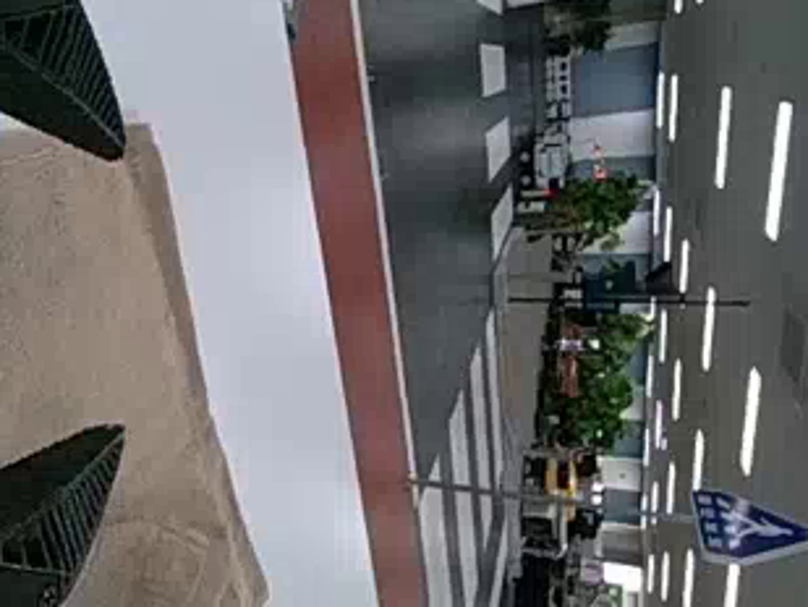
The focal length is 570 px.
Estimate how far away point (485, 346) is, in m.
5.955
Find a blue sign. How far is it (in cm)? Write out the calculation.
Pixel: (746, 535)
Edge pixels: (696, 527), (806, 527)
Apparent span = 806 - 696 = 110 px
True span ~ 56.1 cm
Depth = focal length * true span / apparent span = 570 * 56.1 / 110 = 290.7 cm
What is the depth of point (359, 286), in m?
2.851
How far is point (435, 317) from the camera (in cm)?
423.1
